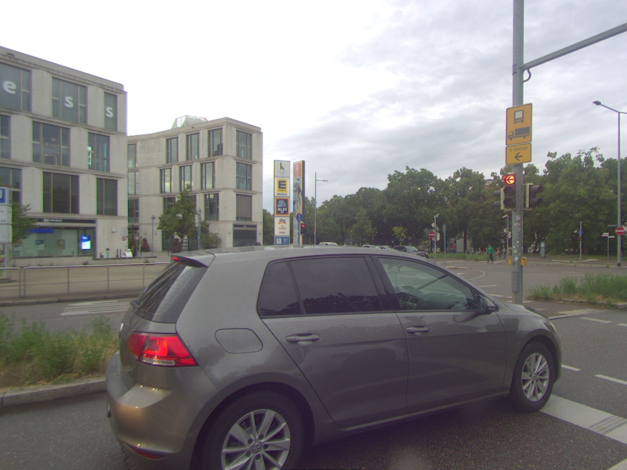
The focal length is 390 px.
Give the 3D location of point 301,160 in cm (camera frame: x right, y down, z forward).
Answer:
(-116, -721, 3927)

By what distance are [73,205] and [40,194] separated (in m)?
2.55

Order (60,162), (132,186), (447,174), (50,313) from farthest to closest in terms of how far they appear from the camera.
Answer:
1. (447,174)
2. (132,186)
3. (60,162)
4. (50,313)

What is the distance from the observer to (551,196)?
5911 centimetres

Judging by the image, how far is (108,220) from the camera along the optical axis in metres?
37.8

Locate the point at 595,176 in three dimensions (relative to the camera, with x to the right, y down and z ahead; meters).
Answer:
(34.39, -6.89, 45.73)

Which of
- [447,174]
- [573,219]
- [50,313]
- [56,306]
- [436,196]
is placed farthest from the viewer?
[447,174]

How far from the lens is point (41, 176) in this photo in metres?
33.7

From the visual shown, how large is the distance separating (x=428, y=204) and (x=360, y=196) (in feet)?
50.0

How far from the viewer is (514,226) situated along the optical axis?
51.7 m

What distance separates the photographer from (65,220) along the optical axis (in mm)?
34897

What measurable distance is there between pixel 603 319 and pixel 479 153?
450 centimetres

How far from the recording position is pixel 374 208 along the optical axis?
2616 inches

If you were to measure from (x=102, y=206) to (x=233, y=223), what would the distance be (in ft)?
51.3

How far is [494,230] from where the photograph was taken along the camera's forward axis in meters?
55.5

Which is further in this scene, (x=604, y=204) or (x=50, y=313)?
(x=604, y=204)

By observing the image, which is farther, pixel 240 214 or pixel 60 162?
pixel 240 214

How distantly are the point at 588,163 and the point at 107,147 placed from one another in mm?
54602

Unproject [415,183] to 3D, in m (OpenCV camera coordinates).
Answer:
(15.69, -7.64, 58.84)

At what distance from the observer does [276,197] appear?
39.5m

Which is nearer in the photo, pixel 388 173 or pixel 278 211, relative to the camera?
pixel 278 211

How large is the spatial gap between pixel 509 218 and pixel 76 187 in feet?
169

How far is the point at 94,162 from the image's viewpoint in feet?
121
